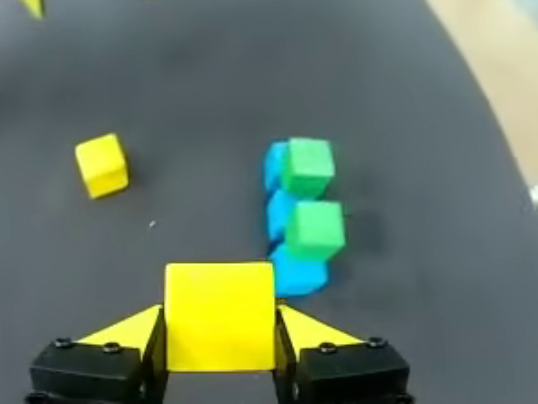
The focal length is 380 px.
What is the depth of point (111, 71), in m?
0.351
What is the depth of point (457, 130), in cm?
39.1
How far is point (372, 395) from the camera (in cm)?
6.9
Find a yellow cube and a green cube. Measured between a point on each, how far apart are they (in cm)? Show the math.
Yellow cube: pixel (103, 168), depth: about 26.0 cm
Green cube: pixel (316, 231), depth: about 22.7 cm
Difference across the image: about 14.8 cm
Depth difference = 26.0 - 22.7 = 3.3 cm
Total distance = sqrt(difference across the image^2 + depth difference^2) = sqrt(14.8^2 + 3.3^2) = 15.2 cm
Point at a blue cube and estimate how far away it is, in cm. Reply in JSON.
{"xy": [300, 276], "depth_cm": 24.2}
